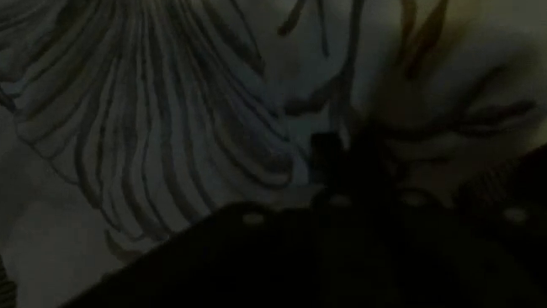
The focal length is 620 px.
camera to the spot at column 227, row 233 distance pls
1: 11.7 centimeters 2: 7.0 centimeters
1: 11.7 centimeters
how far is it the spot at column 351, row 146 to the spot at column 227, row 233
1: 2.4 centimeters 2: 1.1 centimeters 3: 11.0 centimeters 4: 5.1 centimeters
4: 5.1 centimeters
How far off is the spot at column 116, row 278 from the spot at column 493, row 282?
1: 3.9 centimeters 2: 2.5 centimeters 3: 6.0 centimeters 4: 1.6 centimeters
3: 6.0 centimeters
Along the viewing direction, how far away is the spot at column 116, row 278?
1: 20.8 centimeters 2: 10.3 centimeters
2: 10.3 centimeters
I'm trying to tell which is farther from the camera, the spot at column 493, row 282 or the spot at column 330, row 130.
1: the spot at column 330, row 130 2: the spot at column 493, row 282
1: the spot at column 330, row 130
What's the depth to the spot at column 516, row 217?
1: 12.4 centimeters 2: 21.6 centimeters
1: 12.4 centimeters
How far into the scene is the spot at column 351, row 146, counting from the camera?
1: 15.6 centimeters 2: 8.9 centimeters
1: 15.6 centimeters
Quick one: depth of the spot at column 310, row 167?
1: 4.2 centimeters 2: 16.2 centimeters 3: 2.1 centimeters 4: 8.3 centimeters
2: 16.2 centimeters
